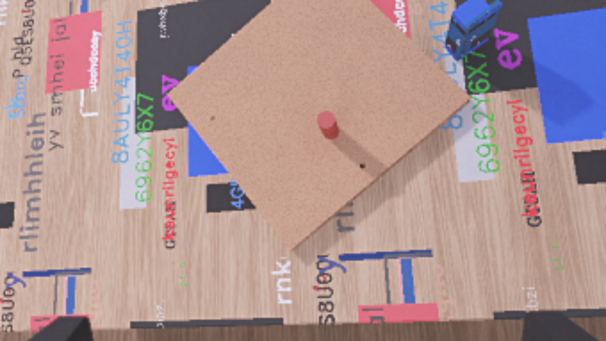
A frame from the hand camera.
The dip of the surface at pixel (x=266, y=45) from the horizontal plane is 0 degrees.
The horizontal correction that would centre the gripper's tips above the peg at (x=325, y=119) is 15 centimetres.
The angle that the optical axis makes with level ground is 73 degrees.
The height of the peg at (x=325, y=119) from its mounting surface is 4 centimetres.
